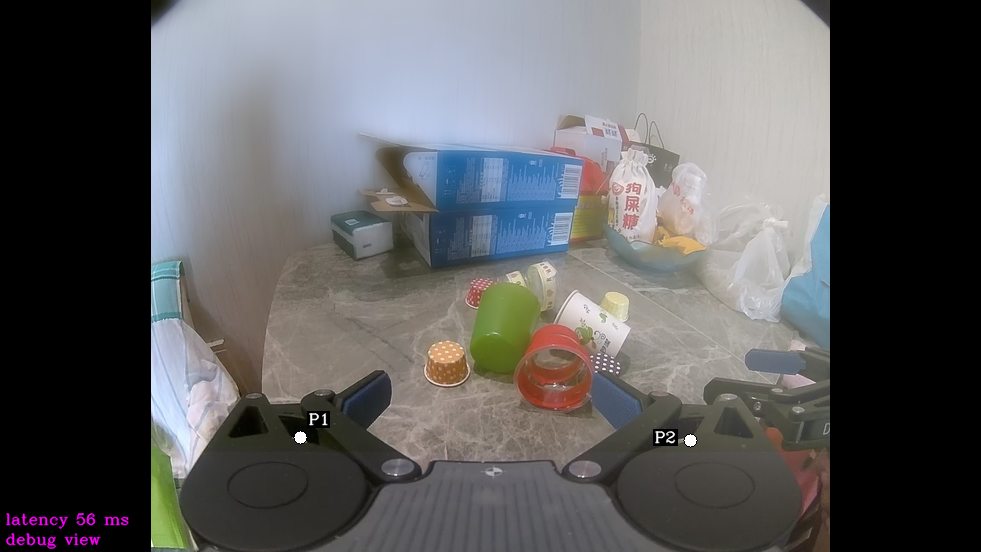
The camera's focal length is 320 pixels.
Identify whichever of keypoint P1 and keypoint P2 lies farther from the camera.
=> Keypoint P1.
